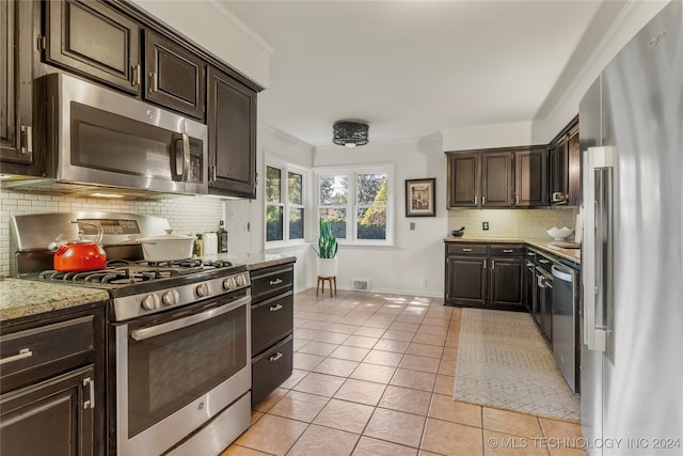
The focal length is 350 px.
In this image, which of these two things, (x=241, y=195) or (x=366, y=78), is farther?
(x=366, y=78)

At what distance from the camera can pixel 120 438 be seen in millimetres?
1324

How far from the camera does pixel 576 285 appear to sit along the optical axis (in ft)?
7.54

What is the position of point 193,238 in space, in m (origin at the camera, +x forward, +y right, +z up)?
(2.18, -0.92, -0.07)

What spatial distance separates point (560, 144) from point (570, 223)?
3.97 feet

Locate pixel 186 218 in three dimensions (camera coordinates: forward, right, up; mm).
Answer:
(2654, -1170, 72)

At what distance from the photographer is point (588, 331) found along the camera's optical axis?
1.46m

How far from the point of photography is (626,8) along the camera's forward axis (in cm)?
215

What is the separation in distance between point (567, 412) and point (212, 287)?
7.41 feet

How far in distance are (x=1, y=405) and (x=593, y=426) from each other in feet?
7.24

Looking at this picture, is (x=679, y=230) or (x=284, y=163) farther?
(x=284, y=163)

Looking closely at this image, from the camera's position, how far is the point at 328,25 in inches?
94.9

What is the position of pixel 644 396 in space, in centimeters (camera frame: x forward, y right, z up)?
(114, 98, -55)

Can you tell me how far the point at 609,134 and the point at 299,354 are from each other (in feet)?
9.02

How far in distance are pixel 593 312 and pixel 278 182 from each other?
459cm

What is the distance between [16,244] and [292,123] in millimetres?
3606

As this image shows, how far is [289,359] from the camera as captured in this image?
2.59m

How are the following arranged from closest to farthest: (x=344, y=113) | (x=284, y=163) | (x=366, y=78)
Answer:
(x=366, y=78) < (x=344, y=113) < (x=284, y=163)

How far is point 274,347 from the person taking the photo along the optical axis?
7.83ft

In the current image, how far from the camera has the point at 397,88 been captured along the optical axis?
3.54 metres

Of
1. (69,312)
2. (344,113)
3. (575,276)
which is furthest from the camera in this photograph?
(344,113)

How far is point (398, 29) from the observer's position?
246cm
